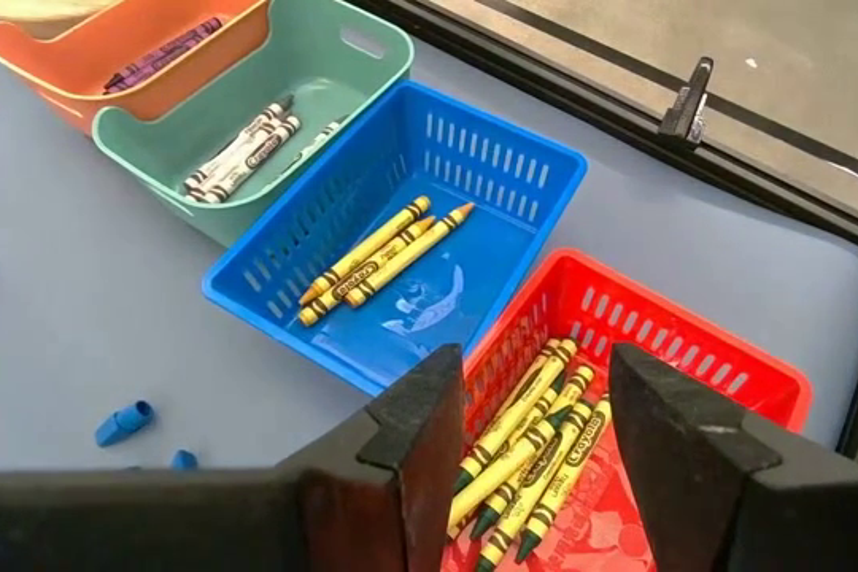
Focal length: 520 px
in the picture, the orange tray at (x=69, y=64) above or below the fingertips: above
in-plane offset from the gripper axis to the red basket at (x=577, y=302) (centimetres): 3 right; 4 down
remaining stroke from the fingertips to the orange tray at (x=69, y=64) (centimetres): 24
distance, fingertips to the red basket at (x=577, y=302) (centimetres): 13
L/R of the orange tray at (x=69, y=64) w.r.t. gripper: left
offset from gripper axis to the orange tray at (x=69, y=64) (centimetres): 27 left; 7 up
